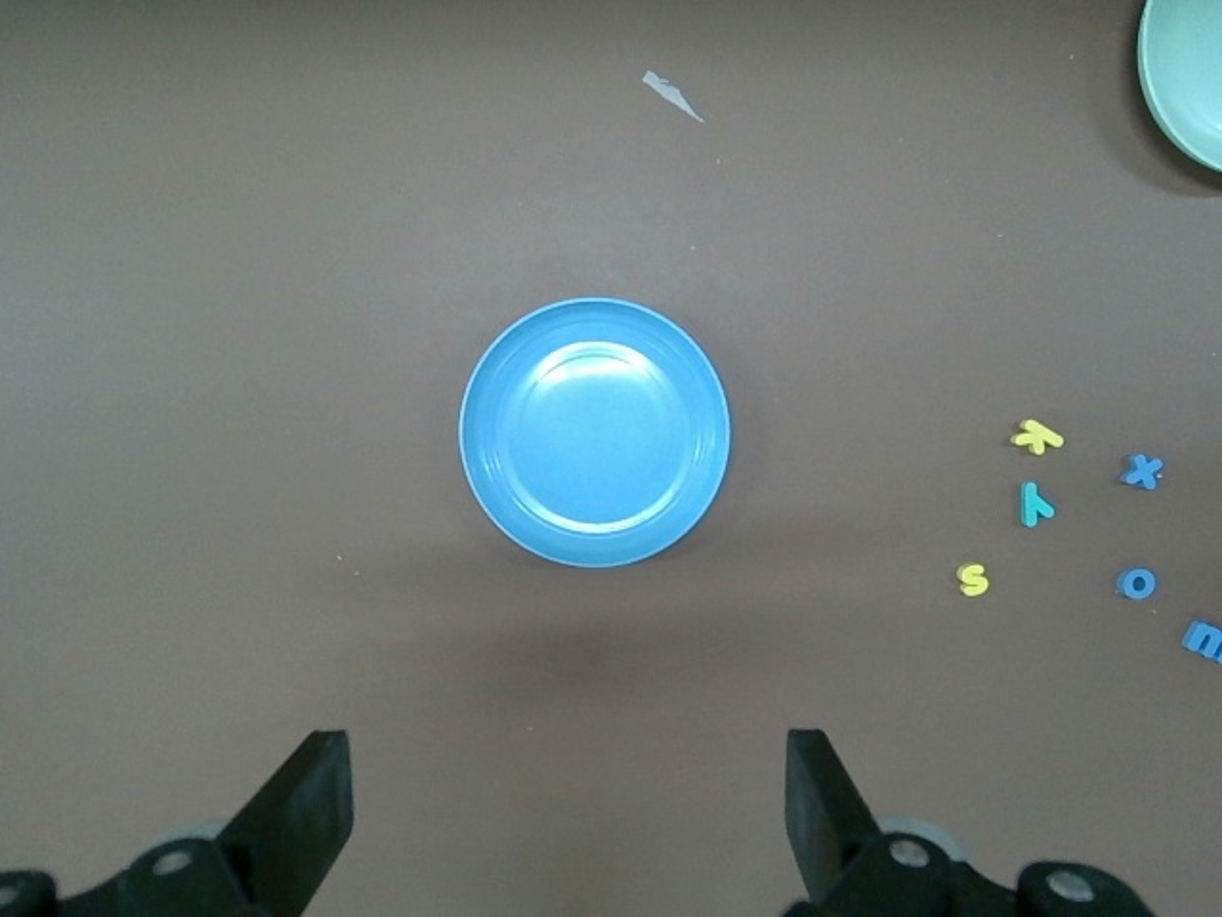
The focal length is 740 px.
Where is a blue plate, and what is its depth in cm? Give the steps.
Pixel: (596, 415)
Edge pixels: (595, 298), (595, 566)
Size in pixels = 566 - 298 = 268 px
Physical size ≈ 19.7 cm
Distance from the camera = focal length * physical size / size in pixels = 740 * 19.7 / 268 = 54.4 cm
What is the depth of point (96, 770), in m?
0.590
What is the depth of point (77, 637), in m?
0.579
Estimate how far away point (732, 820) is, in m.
0.595
